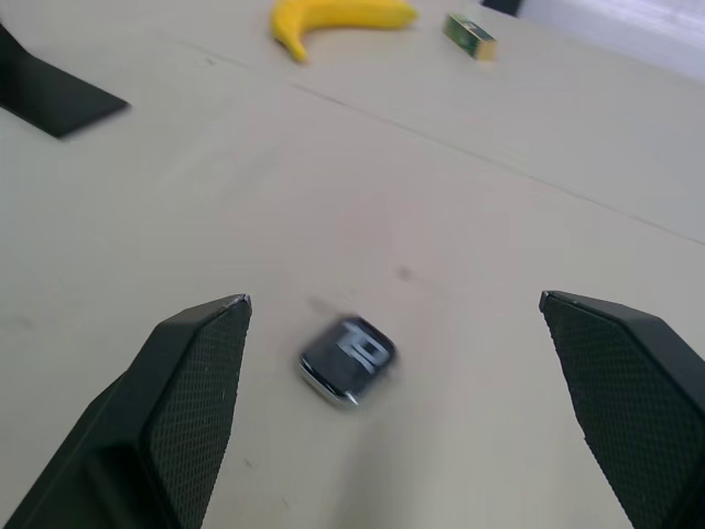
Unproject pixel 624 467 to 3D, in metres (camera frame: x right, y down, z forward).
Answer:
(0.045, 0.034, 0.073)

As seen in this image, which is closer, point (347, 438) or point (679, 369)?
point (679, 369)

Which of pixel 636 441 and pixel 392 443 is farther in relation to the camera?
pixel 392 443

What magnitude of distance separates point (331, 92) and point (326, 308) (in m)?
0.214

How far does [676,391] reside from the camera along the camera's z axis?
0.200ft

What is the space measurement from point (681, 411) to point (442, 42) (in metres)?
0.486

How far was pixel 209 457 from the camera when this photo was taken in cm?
7.5

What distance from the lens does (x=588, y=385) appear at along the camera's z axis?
0.084 metres

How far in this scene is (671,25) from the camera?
70.0 centimetres

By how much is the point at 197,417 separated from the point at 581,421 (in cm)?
7.3

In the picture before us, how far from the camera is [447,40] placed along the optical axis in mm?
476

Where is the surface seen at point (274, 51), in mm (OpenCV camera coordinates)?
(-71, -187, 380)

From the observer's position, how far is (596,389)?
81mm

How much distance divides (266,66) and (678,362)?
1.200 feet

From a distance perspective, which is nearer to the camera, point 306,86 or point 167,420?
point 167,420

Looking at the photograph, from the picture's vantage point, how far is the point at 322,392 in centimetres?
18.0

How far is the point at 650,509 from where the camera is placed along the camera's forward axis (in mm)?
67

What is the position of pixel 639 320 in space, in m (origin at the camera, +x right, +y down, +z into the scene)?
(0.049, 0.009, 0.074)

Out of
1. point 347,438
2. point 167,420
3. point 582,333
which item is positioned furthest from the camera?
point 347,438

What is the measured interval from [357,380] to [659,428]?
122 millimetres

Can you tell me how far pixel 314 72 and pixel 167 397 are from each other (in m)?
0.355

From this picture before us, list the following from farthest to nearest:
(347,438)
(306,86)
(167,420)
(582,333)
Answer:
(306,86), (347,438), (582,333), (167,420)

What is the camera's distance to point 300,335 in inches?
7.73
